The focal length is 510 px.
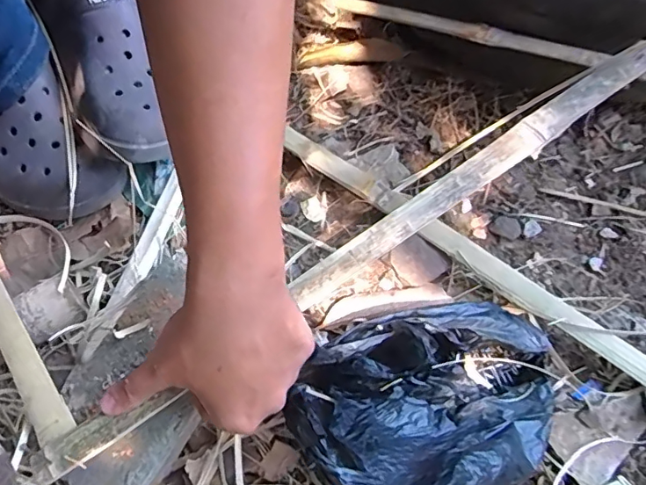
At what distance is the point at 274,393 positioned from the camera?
0.302 m

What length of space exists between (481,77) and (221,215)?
0.366 meters

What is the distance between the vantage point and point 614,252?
19.65 inches

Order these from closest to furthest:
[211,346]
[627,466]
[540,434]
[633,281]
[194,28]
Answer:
[194,28], [211,346], [540,434], [627,466], [633,281]

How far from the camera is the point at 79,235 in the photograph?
43.7cm

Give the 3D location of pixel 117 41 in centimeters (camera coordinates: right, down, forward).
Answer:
(-17.7, -17.2, 42.4)

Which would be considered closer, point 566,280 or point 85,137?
point 85,137

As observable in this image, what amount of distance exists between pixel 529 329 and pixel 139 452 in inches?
11.92

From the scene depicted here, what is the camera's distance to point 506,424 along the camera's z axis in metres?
0.394

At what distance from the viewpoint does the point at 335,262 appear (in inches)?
13.49

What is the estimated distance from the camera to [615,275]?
19.35 inches

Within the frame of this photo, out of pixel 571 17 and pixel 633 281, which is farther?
pixel 633 281

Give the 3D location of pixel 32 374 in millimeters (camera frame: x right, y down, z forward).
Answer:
(-201, 91, 328)

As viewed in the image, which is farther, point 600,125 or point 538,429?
point 600,125

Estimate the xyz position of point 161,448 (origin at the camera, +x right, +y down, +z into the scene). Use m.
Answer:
(-0.110, 0.140, 0.332)

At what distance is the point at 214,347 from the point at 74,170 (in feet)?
0.805

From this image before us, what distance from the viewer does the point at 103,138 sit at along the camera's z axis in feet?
1.291

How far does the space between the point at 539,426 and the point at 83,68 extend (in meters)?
0.457

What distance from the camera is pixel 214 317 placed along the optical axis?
25.8cm

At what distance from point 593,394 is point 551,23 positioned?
0.294m

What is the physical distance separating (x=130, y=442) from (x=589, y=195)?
1.485 feet

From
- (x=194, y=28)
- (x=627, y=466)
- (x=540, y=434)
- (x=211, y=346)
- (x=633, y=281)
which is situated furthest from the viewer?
(x=633, y=281)

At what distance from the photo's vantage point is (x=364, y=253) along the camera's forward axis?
13.55 inches
